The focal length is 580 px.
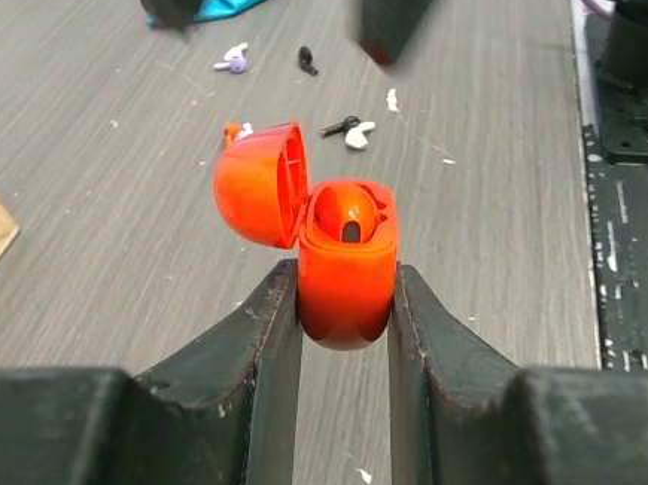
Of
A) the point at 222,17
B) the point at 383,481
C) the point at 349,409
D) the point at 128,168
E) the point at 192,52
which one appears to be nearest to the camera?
the point at 383,481

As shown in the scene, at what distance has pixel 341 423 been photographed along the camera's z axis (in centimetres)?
31.3

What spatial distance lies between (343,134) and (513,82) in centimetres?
15.5

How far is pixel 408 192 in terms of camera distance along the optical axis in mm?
416

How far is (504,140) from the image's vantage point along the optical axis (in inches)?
17.23

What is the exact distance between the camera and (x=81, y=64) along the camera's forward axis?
0.60 meters

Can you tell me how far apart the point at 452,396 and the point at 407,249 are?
322 millimetres

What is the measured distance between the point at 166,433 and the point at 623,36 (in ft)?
1.54

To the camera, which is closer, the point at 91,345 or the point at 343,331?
the point at 343,331

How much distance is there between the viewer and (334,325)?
12.0 centimetres

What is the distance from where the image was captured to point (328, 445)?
30.5 centimetres

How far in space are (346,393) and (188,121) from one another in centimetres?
29.4

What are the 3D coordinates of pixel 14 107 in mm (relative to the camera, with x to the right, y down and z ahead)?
(-295, -129, 560)

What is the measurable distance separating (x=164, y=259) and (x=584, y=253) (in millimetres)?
276

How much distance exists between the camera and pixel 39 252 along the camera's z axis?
16.83 inches

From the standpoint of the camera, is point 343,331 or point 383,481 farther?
point 383,481

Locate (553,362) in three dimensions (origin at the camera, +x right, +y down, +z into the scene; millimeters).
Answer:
(125, 65, 316)

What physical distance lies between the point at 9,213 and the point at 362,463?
0.31 m

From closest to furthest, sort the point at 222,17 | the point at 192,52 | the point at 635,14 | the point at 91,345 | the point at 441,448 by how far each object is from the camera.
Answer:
the point at 441,448, the point at 91,345, the point at 635,14, the point at 192,52, the point at 222,17

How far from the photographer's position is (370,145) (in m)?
0.46

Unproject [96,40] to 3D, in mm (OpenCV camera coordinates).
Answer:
(-246, -218, 628)

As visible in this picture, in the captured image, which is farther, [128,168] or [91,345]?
[128,168]

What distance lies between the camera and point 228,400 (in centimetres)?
6.3
